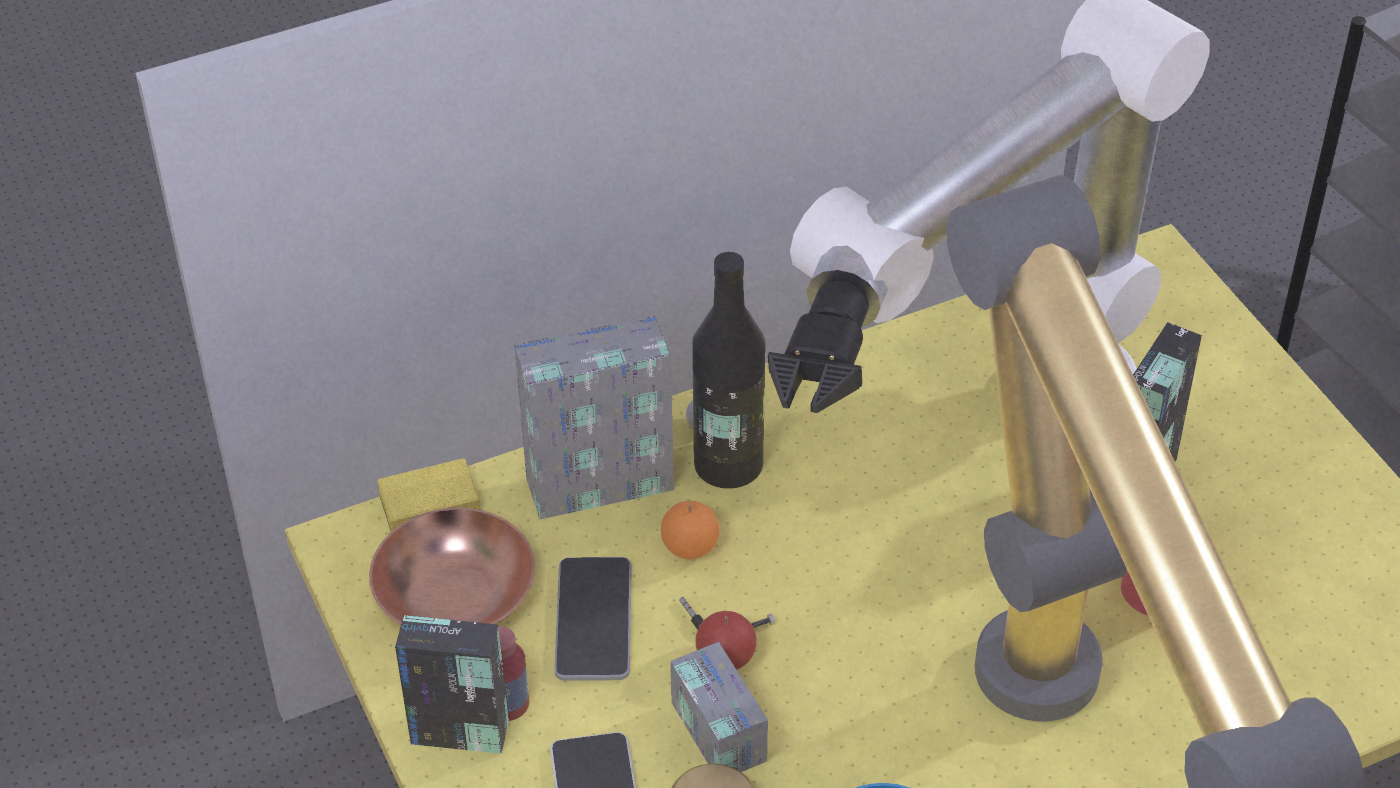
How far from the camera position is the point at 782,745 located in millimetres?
2389

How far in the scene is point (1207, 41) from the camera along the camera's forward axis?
7.738ft

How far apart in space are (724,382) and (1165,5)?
2.036 m

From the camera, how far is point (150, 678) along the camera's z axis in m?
3.257

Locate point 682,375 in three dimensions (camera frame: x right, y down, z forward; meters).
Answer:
(-0.022, -0.024, 3.088)

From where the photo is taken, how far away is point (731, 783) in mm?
2316

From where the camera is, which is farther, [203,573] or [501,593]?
[203,573]

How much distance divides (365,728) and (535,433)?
85.4cm

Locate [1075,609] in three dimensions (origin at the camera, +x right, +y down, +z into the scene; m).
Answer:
(0.361, 0.207, 2.327)

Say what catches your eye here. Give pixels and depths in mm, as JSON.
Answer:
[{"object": "bowl", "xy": [452, 567], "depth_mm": 2543}, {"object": "plug", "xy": [691, 612], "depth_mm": 2493}]

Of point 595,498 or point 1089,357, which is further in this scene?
point 595,498

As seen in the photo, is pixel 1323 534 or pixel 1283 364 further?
pixel 1283 364

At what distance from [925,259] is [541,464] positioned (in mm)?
456

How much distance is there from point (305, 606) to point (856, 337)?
1.034 meters

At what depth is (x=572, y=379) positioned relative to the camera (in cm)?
245.3

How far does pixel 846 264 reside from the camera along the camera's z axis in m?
2.374

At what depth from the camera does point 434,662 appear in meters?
2.288

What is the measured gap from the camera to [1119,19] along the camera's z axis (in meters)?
2.345
